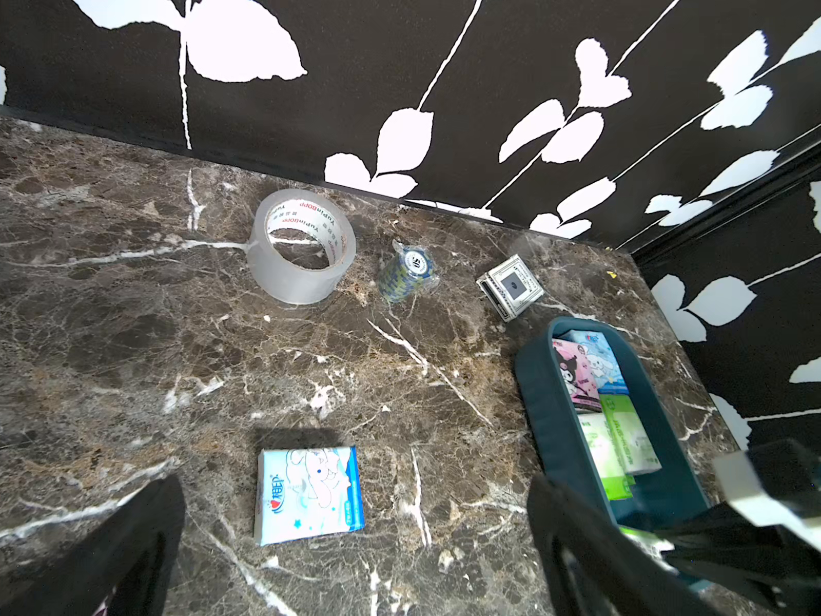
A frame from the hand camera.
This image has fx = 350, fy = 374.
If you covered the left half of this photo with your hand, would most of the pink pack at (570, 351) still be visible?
Yes.
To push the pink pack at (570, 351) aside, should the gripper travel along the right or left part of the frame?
Right.
